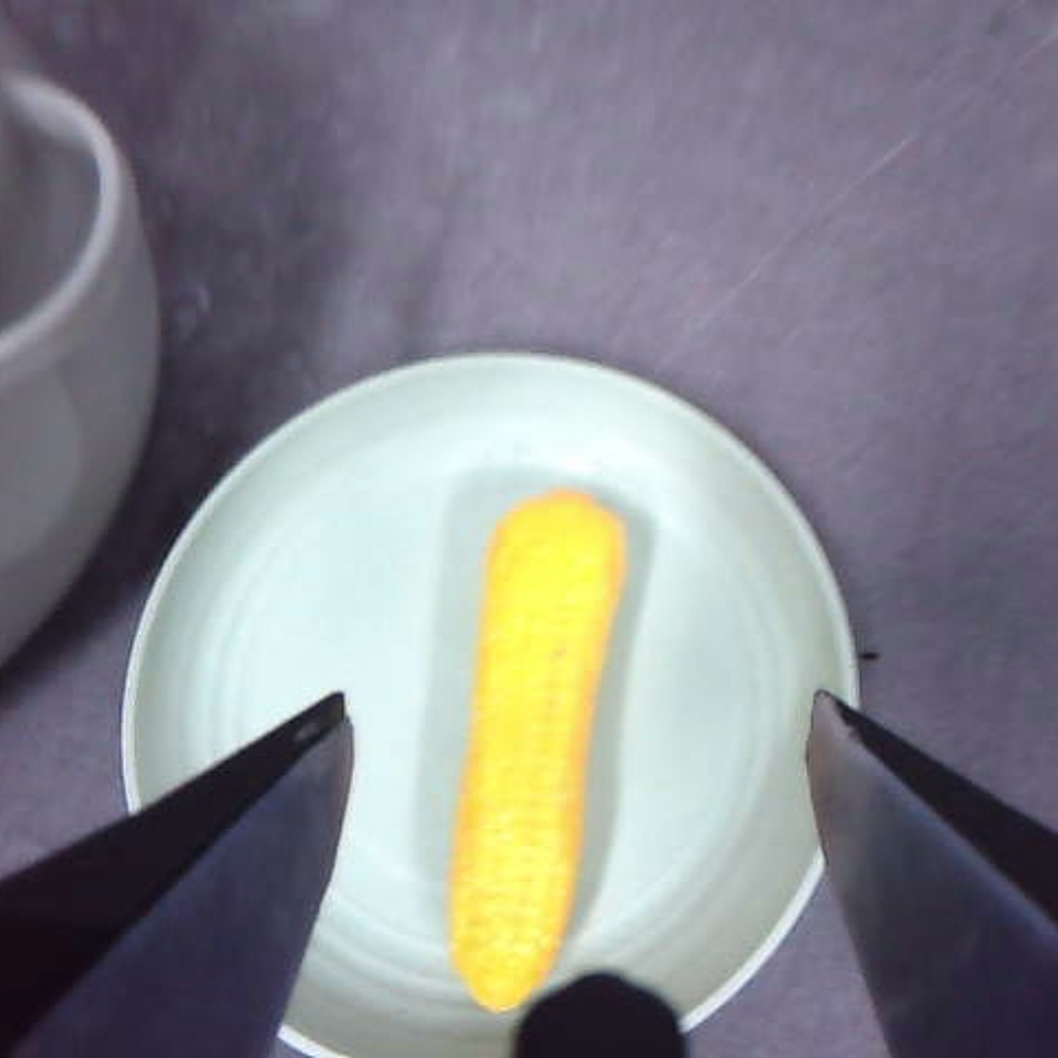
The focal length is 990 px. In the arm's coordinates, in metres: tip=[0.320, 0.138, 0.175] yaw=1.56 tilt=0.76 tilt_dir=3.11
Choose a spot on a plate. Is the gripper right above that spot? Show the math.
Plate: pixel (281, 594)
Where the gripper would land: (566, 817)
Offset right in the image ≈ -0.087 m
Offset up in the image ≈ 0.067 m
Image right, in the arm's axes = (cos(yaw), sin(yaw)) = (cos(1.56), sin(1.56)) = (0.011, 1.000)
Image up, in the arm's axes = (-sin(yaw), cos(yaw)) = (-1.000, 0.011)
Move = offset right × image right + offset up × image up = -0.087 × (0.011, 1.000) + 0.067 × (-1.000, 0.011) = (-0.068, -0.086) m
Target = tip + move = (0.320, 0.138) + (-0.068, -0.086) = (0.252, 0.052) m
Length of the move = √((-0.068)² + (-0.086)²) = 0.110 m
Lined up (within 0.02 m)? 0.110 ≥ 0.02, so no
